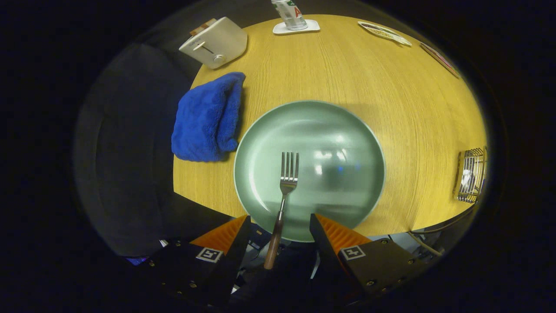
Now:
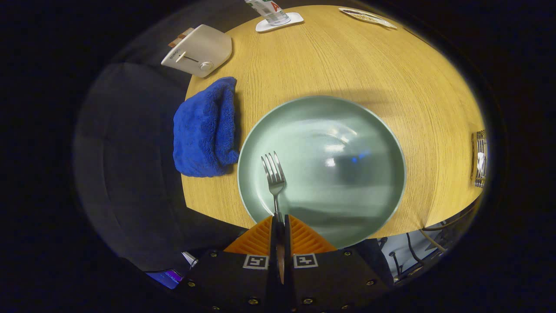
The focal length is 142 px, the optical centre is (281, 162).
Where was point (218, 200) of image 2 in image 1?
[208, 187]
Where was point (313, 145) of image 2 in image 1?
[307, 145]
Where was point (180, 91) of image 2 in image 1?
[185, 80]
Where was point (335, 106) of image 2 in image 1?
[332, 112]
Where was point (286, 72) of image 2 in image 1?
[294, 76]
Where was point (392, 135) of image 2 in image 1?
[376, 141]
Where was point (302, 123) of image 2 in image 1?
[300, 123]
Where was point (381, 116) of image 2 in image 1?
[370, 125]
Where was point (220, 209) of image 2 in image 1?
[209, 196]
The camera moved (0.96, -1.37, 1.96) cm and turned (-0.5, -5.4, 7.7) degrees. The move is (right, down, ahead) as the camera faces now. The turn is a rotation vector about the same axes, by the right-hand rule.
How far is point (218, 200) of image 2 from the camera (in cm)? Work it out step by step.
Same point in image 1: (208, 187)
Lens distortion: too large to triangulate
Estimated depth ≈ 25.8 cm
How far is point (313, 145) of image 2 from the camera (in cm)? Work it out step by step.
Same point in image 1: (307, 145)
Lens distortion: small
Corrected for the turn = (307, 145) rotated by (0.5, 5.4, -7.7) degrees = (318, 139)
Parallax in y = 139 − 145 = -6 px, too small to triangulate
Estimated depth ≈ 17.0 cm
